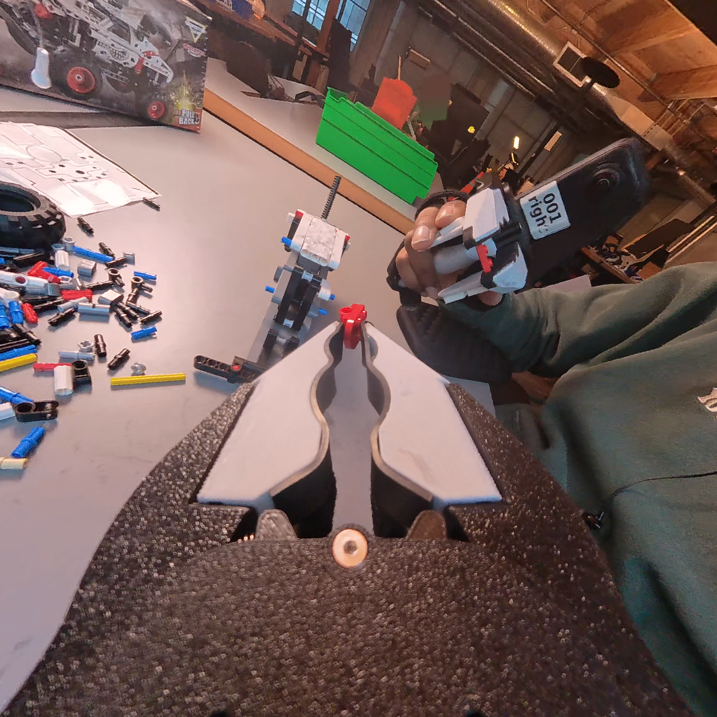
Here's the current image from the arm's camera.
1. In this image, is point [716, 193] over 9.2 m away from the camera? True or false?
false
2. Of point [136, 487] and point [90, 86], which lies nearer to the camera? Reply in plain English.
That would be point [136, 487].
3. When you look at this picture and think about how far things are from the camera, which would you say is nearer, point [564, 312] or point [679, 145]? Reply in plain English.
Should be point [564, 312].
4. Report the point-to-point distance between point [179, 238] and point [90, 86]. [metres] Reply in plain English.
About 0.27 m.
5. Point [90, 140] from point [679, 145], distance? [metres] Reply in plain English.
The distance is about 7.67 m.
6. What's the camera's distance to point [179, 238]? [metres] Reply in plain English.
0.30 m or so.
